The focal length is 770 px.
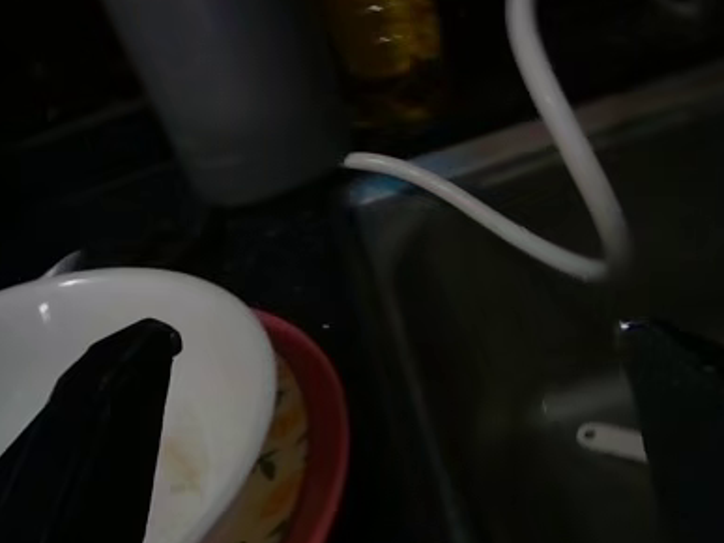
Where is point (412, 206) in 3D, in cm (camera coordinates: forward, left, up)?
(44.1, -2.9, 3.8)

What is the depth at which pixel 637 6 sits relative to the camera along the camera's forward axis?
496 mm

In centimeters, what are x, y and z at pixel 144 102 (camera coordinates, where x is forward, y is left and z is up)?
(49.9, 14.7, 11.5)

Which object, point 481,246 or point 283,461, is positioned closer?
point 283,461

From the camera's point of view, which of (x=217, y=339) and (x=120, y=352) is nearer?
(x=120, y=352)

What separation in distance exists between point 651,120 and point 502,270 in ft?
0.406

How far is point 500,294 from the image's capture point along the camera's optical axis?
1.496ft

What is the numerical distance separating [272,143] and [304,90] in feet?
0.112

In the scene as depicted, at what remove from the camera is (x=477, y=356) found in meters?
0.456

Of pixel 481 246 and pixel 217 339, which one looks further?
pixel 481 246

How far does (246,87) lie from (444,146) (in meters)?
0.128

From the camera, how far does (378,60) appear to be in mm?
473

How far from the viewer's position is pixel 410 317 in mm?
388

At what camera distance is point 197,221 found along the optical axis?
16.78 inches

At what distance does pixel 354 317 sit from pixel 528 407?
0.207 meters

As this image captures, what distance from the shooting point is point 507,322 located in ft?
1.535

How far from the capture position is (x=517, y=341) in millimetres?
477

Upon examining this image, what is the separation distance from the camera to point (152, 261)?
0.398 m

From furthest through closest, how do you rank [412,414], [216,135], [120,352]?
[216,135] → [412,414] → [120,352]

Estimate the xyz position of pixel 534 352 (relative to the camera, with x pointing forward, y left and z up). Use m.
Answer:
(0.489, -0.109, -0.051)

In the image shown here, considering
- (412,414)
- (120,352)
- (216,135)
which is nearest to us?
(120,352)

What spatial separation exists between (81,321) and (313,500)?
4.06 inches

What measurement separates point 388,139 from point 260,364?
0.281 meters
